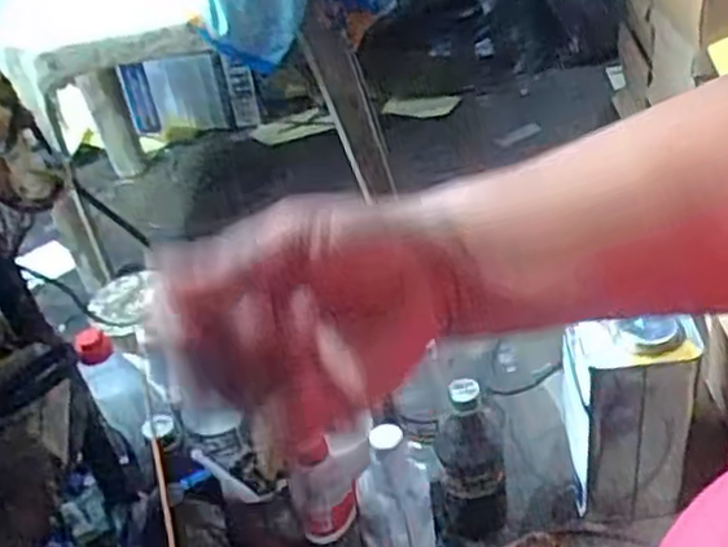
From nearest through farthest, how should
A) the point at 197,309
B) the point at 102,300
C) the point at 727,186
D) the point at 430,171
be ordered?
1. the point at 197,309
2. the point at 727,186
3. the point at 102,300
4. the point at 430,171

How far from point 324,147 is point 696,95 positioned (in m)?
1.22

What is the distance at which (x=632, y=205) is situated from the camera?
354 millimetres

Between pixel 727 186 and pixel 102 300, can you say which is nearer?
pixel 727 186

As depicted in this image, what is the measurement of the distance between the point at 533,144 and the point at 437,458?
81.9 centimetres

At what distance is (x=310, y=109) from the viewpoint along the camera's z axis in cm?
160.2

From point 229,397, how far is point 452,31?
1.37m

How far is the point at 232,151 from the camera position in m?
1.54

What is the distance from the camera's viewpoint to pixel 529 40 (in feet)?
5.35

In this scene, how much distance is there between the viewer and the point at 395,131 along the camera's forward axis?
152.9 cm

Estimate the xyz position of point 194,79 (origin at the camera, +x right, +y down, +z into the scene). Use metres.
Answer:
(-0.269, -0.315, 1.498)

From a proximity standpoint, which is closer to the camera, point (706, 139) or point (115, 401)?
point (706, 139)

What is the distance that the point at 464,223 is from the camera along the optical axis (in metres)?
0.36

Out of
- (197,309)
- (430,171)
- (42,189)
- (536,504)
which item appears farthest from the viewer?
(430,171)

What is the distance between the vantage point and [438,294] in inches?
13.60

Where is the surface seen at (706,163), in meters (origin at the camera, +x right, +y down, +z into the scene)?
(0.142, -0.046, 0.348)

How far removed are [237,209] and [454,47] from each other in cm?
48.2

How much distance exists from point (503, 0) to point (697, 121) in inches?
52.33

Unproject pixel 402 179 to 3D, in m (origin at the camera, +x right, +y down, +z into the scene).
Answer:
(0.065, -0.153, 1.437)

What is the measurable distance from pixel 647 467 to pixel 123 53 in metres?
0.73

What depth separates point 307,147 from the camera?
1.56 meters

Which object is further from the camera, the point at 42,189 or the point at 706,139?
the point at 42,189

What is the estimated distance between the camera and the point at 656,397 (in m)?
0.80
